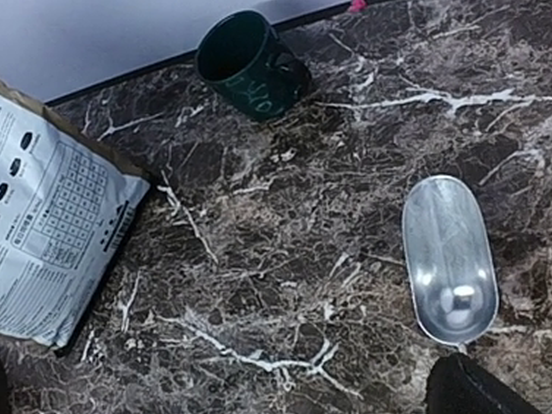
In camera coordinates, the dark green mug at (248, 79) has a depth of 47.0 centimeters.
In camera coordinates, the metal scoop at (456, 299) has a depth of 29.5 centimeters.
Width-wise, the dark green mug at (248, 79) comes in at 7.7 centimeters.
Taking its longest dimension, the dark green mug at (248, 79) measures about 11.7 centimeters.
